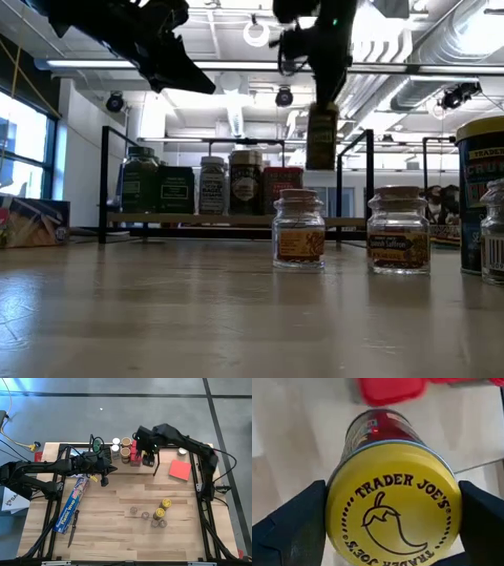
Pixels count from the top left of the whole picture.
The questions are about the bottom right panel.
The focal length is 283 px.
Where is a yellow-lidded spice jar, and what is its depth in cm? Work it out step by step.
Position in the image: (393, 515)
Edge pixels: (326, 489), (460, 495)
Span in the image = sqrt((460 - 326)**2 + (495 - 489)**2) = 134 px
Real span ~ 4.5 cm
Distance from the camera = focal length * real span / span in the image = 283 * 4.5 / 134 = 9.5 cm
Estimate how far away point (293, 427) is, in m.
0.310
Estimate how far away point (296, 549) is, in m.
0.069
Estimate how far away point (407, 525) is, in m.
0.096
